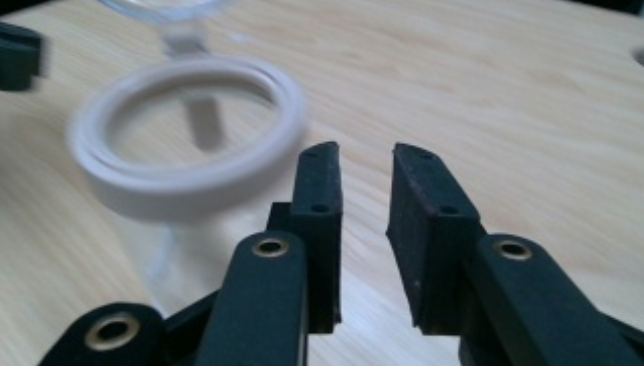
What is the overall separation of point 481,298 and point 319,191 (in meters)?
0.034

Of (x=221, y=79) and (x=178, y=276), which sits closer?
(x=221, y=79)

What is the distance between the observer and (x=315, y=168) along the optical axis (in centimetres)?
9.5

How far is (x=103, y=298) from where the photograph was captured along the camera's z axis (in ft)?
0.676

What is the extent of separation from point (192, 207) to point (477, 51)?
0.321 m

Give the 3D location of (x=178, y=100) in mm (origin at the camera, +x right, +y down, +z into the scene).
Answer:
(-60, -35, 182)

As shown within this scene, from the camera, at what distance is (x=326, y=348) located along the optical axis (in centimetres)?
18.7

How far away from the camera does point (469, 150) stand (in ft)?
0.912

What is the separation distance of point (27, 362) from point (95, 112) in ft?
0.365

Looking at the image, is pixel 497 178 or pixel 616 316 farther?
pixel 497 178

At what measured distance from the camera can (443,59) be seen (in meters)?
0.363

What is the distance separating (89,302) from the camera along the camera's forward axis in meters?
0.205

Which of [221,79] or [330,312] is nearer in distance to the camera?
[330,312]

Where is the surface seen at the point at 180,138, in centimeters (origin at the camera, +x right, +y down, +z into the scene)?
(-9.4, -3.0, 29.3)

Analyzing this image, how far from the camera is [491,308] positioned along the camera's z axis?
66 mm

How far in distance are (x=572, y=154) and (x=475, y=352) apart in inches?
9.64

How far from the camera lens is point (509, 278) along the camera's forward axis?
65 mm
